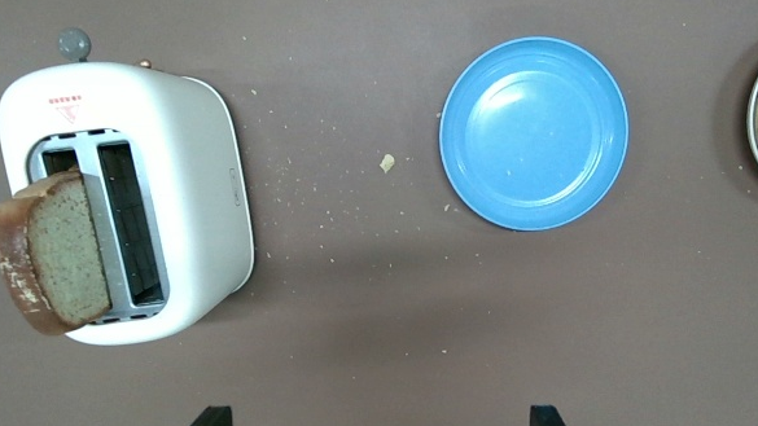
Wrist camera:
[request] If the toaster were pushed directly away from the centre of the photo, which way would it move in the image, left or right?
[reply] left
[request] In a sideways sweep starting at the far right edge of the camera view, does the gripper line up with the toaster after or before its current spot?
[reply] after
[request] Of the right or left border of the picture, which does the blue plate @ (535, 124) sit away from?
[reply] left
